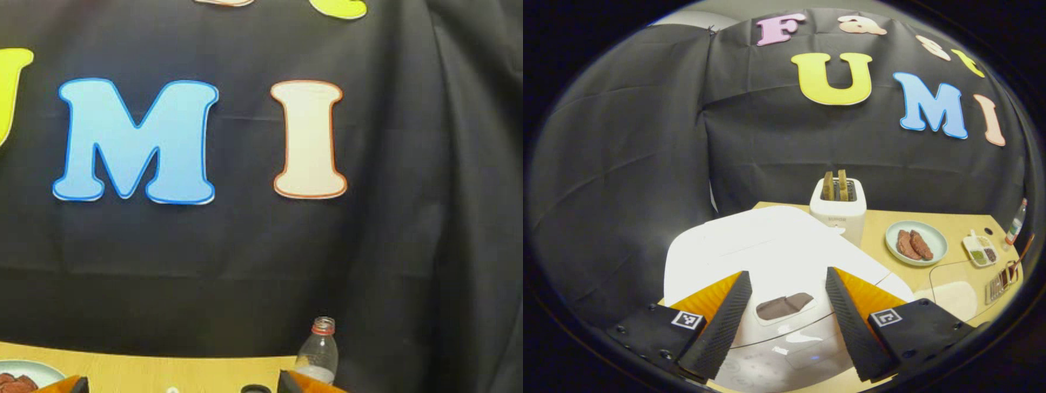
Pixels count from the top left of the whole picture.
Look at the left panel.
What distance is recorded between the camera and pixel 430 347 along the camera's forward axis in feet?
2.360

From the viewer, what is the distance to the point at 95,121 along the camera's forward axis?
74.4 centimetres

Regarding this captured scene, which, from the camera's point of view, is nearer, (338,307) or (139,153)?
(139,153)

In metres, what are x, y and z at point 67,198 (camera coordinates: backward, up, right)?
(-0.724, 0.000, -0.406)

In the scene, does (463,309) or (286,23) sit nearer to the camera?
(463,309)

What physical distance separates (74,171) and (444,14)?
111.0 cm

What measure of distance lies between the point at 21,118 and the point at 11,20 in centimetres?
31.8

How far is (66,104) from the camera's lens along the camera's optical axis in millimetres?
730

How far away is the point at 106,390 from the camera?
1.768ft

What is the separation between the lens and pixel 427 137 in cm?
86.1

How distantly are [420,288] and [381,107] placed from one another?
48.8 cm

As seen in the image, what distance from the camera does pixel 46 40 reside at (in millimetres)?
720

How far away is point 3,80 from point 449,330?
115.8 cm

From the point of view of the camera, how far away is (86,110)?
2.424 ft

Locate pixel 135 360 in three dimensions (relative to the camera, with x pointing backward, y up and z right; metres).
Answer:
(-0.671, -0.379, -0.243)

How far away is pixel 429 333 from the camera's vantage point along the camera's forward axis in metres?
0.732

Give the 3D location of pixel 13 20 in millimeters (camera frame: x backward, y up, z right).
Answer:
(-697, 520, -577)

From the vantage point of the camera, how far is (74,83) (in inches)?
28.89

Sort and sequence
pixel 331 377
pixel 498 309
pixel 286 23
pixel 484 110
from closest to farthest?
pixel 331 377 → pixel 498 309 → pixel 484 110 → pixel 286 23

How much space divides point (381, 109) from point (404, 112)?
61 millimetres

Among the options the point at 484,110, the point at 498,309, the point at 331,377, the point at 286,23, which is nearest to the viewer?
the point at 331,377

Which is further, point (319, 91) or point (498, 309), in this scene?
point (319, 91)

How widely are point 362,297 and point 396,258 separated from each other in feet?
0.420
